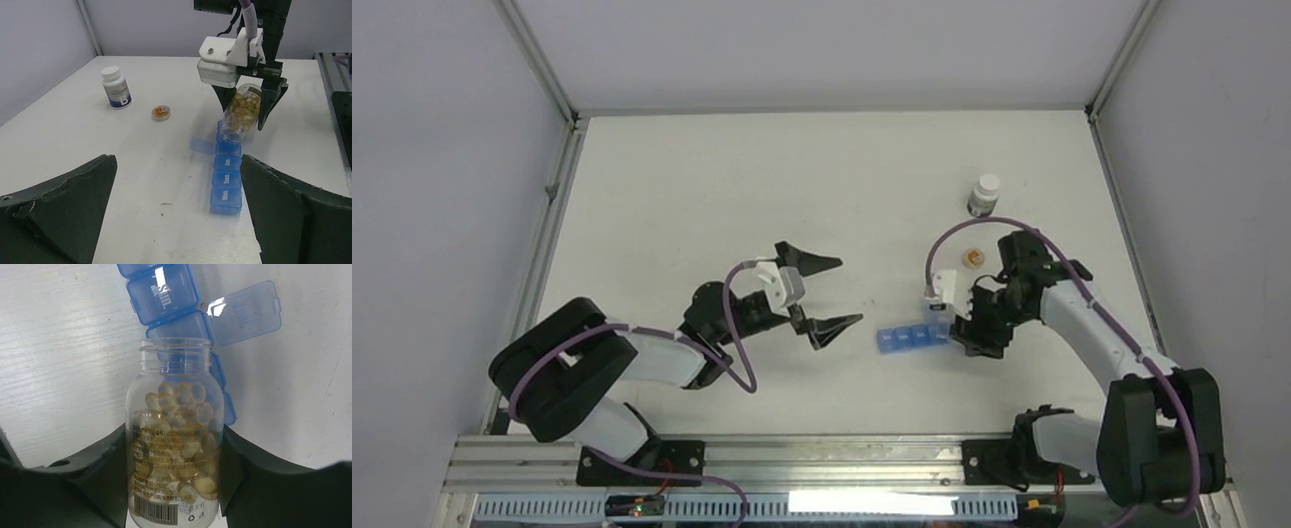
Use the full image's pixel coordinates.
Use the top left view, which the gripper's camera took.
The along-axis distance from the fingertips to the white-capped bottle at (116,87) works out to 29.0 centimeters.
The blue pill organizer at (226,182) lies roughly 16.5 centimeters from the fingertips.
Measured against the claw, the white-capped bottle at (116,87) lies left.
